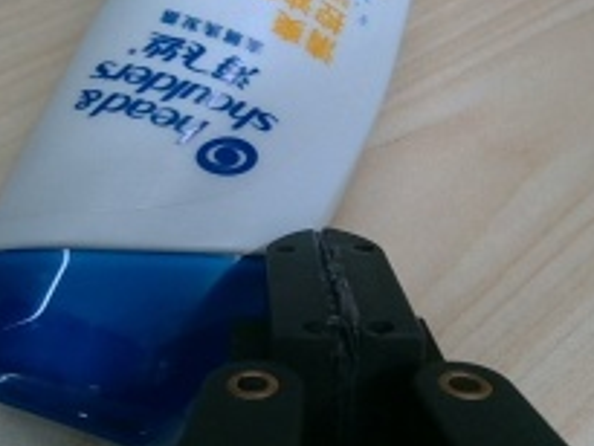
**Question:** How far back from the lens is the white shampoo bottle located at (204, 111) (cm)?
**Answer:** 12 cm.

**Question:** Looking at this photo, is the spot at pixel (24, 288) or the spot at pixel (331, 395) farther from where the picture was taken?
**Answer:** The spot at pixel (24, 288).

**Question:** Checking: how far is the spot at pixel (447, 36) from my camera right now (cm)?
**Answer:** 17 cm.

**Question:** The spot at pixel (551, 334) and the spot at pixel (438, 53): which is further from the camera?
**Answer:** The spot at pixel (438, 53).

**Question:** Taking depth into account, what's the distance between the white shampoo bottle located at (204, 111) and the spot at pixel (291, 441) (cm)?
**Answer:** 8 cm.

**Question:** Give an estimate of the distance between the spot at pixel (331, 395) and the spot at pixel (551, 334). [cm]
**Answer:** 8 cm.

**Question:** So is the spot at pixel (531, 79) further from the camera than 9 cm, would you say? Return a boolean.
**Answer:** True

